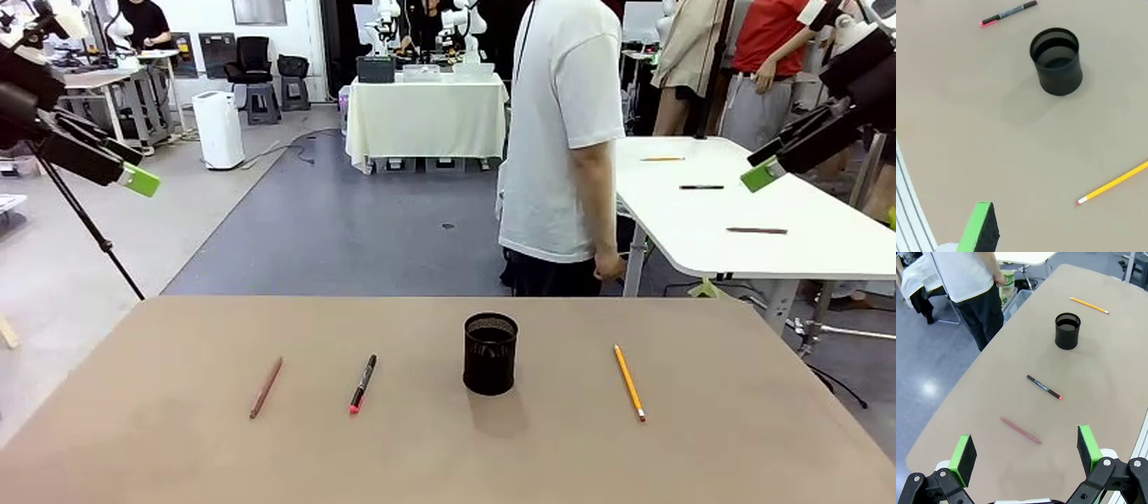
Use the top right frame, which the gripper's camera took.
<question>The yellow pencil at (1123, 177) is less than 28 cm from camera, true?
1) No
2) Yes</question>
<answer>1</answer>
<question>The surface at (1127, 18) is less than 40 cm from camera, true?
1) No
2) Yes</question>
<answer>1</answer>
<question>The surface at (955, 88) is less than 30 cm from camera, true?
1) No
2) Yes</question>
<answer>1</answer>
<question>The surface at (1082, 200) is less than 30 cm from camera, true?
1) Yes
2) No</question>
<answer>2</answer>
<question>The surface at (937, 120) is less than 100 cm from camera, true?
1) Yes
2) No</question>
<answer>1</answer>
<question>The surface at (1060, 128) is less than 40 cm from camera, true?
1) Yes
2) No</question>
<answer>2</answer>
